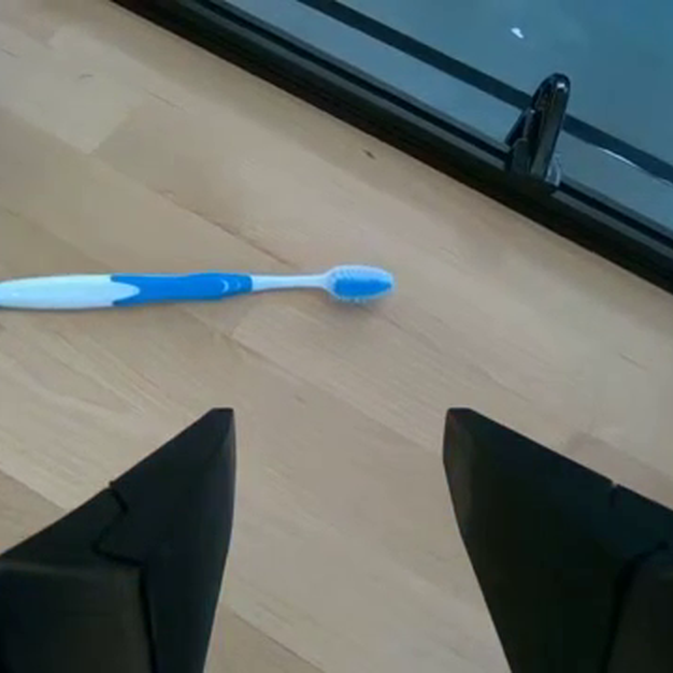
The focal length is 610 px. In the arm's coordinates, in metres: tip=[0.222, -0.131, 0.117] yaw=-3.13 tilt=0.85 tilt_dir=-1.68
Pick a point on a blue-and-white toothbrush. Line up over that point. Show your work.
Blue-and-white toothbrush: pixel (171, 286)
Where the gripper would land: (271, 543)
Error right in the image ≈ -0.046 m
Error up in the image ≈ 0.102 m
Image right, in the arm's axes = (cos(yaw), sin(yaw)) = (cos(-3.13), sin(-3.13)) = (-1.000, -0.012)
Image up, in the arm's axes = (-sin(yaw), cos(yaw)) = (0.012, -1.000)
Move = error right × image right + error up × image up = -0.046 × (-1.000, -0.012) + 0.102 × (0.012, -1.000) = (0.047, -0.101) m
Target = tip + move = (0.222, -0.131) + (0.047, -0.101) = (0.269, -0.232) m
Distance to move = √(0.047² + (-0.101)²) = 0.111 m
Already lined up (within 0.02 m)? 0.111 ≥ 0.02, so no
